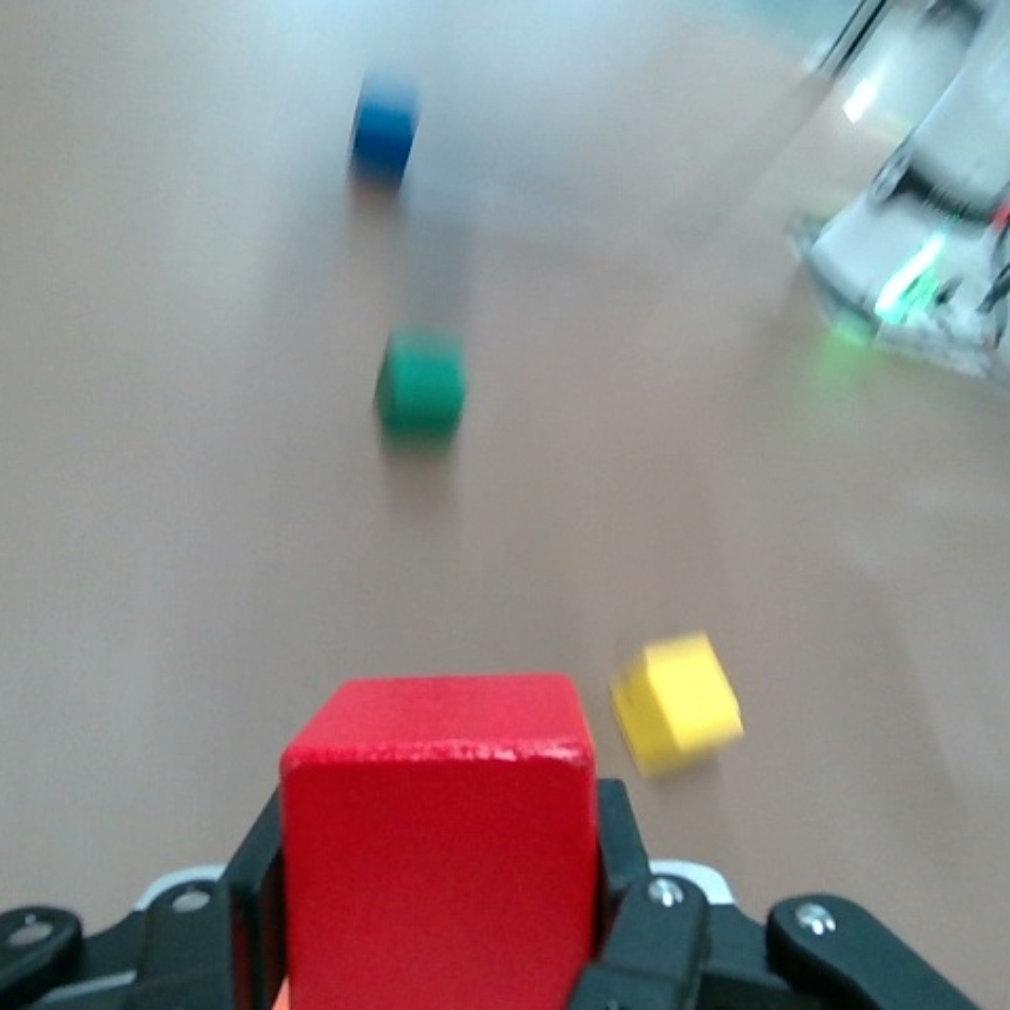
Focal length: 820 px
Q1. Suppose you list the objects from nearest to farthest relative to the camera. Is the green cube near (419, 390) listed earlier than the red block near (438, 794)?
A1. No.

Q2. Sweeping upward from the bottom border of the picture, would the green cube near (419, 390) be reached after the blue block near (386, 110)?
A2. No.

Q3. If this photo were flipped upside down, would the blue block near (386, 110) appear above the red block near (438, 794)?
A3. No.

